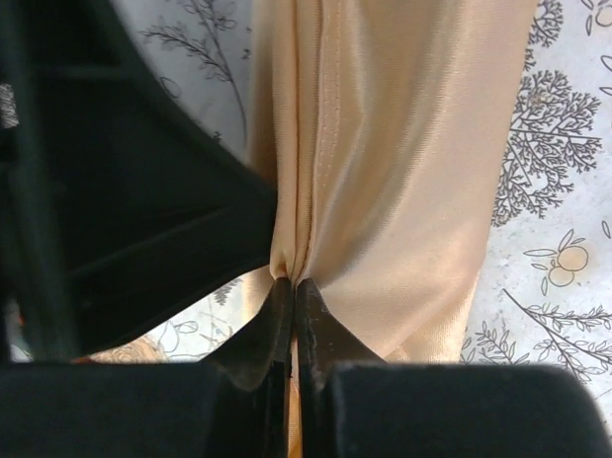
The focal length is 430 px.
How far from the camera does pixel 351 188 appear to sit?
14.0cm

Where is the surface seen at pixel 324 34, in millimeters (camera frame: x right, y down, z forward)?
(6, -59, 131)

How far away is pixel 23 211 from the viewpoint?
0.074 metres

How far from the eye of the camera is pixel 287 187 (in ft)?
0.439

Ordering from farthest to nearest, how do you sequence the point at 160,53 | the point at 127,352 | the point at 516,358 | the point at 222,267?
the point at 127,352, the point at 516,358, the point at 160,53, the point at 222,267

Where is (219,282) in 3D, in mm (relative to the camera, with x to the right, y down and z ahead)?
(-25, 16, 125)

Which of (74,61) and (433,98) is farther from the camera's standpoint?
(433,98)

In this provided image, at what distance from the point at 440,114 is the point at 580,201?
58 mm

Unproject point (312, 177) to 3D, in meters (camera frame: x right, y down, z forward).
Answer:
(0.002, -0.016, 0.136)

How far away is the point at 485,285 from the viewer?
0.526 feet

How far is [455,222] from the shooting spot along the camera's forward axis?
143 mm

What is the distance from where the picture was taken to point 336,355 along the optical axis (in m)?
0.082

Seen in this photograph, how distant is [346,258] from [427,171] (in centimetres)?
3.8

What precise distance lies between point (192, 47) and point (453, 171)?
0.319 feet

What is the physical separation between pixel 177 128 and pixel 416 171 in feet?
0.253

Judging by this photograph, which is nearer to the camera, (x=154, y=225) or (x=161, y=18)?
(x=154, y=225)

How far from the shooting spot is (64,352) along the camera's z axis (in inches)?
3.59

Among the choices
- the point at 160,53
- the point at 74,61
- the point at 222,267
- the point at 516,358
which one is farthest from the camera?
the point at 516,358

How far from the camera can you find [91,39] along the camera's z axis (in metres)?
0.076

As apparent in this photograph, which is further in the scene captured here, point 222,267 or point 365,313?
point 365,313

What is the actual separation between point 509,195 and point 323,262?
0.223ft

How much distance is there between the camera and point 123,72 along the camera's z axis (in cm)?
8.1

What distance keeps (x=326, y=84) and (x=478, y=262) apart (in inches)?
3.21
